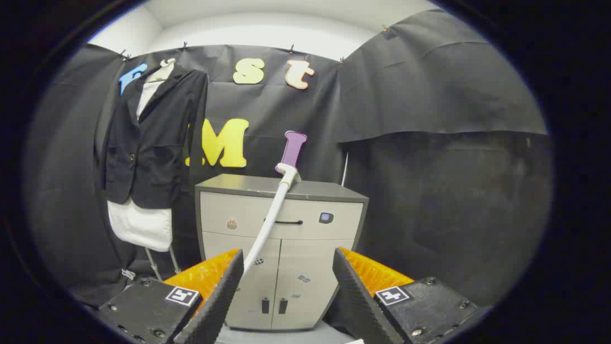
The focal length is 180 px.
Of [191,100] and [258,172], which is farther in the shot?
[258,172]

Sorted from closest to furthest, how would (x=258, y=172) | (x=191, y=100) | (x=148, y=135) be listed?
(x=148, y=135) → (x=191, y=100) → (x=258, y=172)

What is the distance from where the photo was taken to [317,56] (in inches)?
40.02

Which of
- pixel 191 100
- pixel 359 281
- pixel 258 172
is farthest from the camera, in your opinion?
pixel 258 172

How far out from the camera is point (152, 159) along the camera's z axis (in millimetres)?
441

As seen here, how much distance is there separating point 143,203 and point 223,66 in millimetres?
1043

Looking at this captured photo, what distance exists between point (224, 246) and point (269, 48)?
1.381 meters

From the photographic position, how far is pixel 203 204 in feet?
1.506

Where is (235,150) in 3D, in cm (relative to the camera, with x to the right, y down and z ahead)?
(-39.4, -14.5, 95.3)

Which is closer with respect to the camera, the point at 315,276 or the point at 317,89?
the point at 315,276

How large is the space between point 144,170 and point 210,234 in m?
0.356

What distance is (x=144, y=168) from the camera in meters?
0.428

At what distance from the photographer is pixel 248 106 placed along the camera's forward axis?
962 millimetres

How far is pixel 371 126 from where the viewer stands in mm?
728

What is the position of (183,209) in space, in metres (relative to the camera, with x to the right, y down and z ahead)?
(-0.631, 0.219, 0.754)

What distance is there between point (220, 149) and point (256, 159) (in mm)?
222

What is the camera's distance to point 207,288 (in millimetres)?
72

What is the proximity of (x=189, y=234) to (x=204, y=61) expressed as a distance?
4.237 feet

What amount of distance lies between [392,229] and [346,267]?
638 mm

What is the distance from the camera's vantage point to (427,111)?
1.409 feet

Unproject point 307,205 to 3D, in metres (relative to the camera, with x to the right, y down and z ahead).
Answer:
(0.008, 0.113, 0.515)

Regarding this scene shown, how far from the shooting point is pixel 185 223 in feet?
2.527

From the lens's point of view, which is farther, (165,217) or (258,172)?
(258,172)
